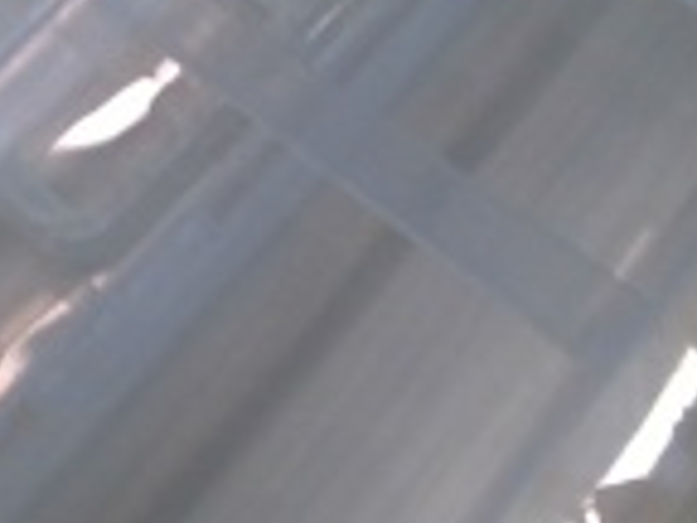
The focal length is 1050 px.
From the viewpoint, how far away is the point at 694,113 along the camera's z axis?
369mm

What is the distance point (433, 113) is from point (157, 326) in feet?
0.38

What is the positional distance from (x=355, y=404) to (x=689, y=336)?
4.09 inches

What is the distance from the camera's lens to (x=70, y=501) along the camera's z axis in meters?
0.28

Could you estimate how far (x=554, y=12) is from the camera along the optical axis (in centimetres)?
37.4

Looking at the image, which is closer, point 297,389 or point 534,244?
point 297,389

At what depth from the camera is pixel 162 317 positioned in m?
0.30

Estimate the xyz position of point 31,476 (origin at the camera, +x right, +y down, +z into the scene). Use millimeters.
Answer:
(-86, 59, 275)

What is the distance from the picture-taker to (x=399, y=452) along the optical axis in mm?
303

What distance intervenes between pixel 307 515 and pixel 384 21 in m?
0.17

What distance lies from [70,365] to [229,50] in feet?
0.38

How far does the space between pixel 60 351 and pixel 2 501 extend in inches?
1.78

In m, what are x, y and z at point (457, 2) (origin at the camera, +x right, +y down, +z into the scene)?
(0.034, -0.086, 0.367)

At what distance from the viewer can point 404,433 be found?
30.6 centimetres

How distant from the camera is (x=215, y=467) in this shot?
0.946 ft

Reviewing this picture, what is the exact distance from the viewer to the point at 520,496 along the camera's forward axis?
0.31 m

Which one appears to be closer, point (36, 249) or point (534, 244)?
point (36, 249)

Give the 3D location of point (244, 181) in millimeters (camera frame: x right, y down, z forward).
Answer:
(-33, -24, 323)

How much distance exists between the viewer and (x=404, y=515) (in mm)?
297

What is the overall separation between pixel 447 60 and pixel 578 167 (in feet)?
0.17

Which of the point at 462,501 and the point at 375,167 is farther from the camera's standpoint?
the point at 375,167
